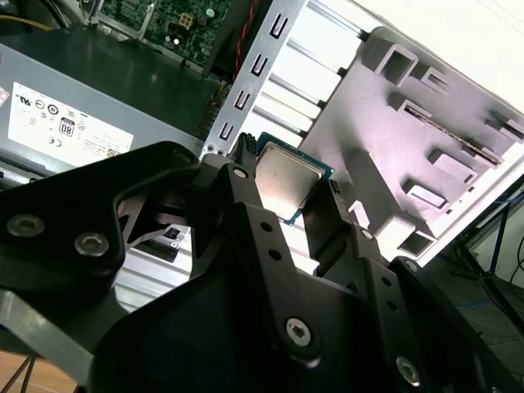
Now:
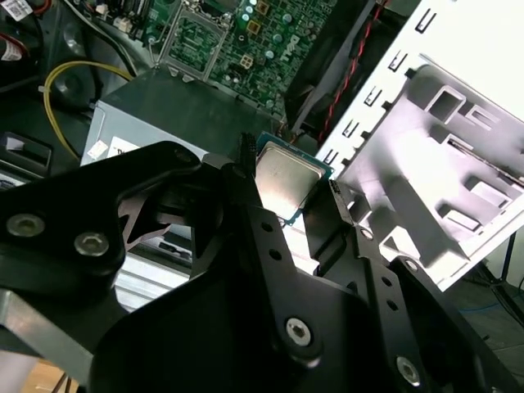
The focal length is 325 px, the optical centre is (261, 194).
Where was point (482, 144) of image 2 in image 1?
[442, 112]
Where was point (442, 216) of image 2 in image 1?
[406, 192]
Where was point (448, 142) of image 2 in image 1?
[405, 109]
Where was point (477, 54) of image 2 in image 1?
[432, 14]
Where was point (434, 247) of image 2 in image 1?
[382, 214]
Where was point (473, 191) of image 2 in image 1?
[436, 165]
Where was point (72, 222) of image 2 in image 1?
on the gripper
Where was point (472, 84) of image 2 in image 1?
[429, 47]
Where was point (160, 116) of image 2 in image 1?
[69, 63]
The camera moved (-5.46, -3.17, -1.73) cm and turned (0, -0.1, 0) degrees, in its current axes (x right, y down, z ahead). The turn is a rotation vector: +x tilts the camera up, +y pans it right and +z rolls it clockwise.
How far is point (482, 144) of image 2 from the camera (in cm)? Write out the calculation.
Match in image 1: (442, 112)
Lens distortion: small
Without the rotation = (442, 112) rotated by (0, 0.1, 0) degrees = (443, 112)
Disparity in x = 443 - 482 = -39 px
Pixels from centre = 443 - 261 = 182 px
Depth = (focal length * move right - pixels from centre * move ahead) / disparity = (325 * (-5.46) - 182 * (-1.73)) / (-39) = (-1774.5 - (-314.86)) / (-39) = -1459.64 / (-39) = 37.4 cm
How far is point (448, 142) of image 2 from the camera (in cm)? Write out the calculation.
Match in image 1: (405, 109)
Lens distortion: small
Without the rotation = (405, 109) rotated by (0, 0.1, 0) degrees = (406, 109)
Disparity in x = 406 - 448 = -42 px
Pixels from centre = 406 - 261 = 145 px
Depth = (focal length * move right - pixels from centre * move ahead) / disparity = (325 * (-5.46) - 145 * (-1.73)) / (-42) = (-1774.5 - (-250.85)) / (-42) = -1523.65 / (-42) = 36.3 cm
